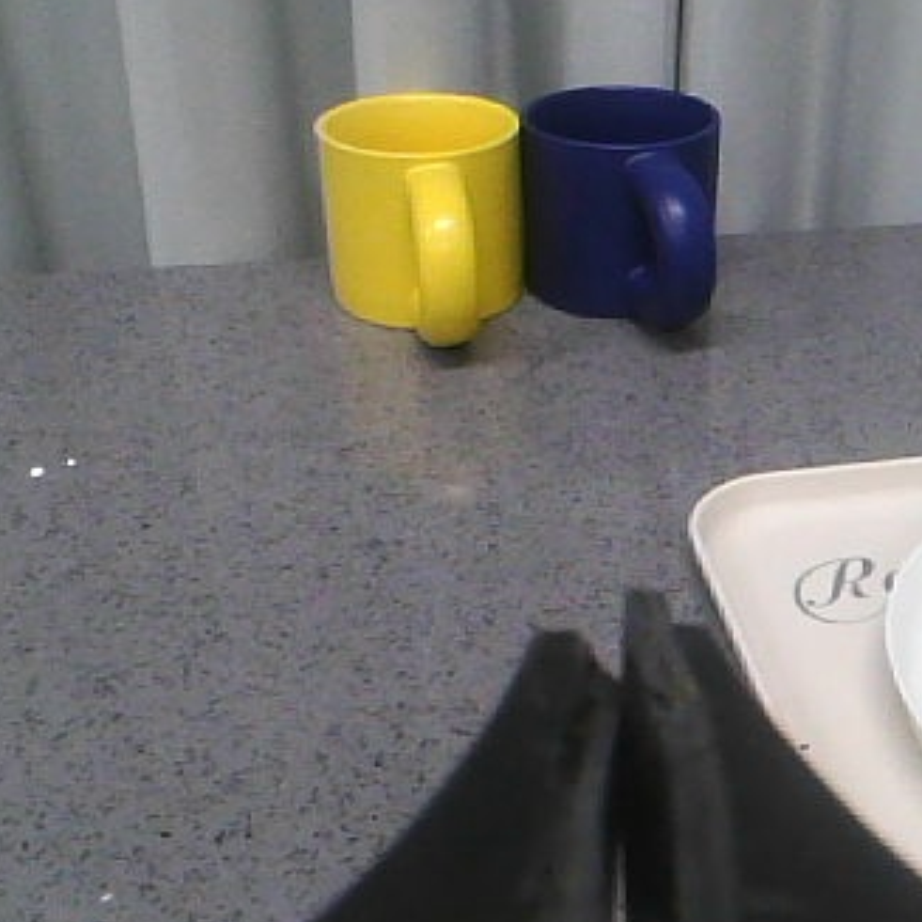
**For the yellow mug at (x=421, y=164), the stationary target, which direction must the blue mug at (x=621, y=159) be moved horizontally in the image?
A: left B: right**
A

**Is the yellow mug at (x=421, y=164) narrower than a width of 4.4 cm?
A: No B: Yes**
A

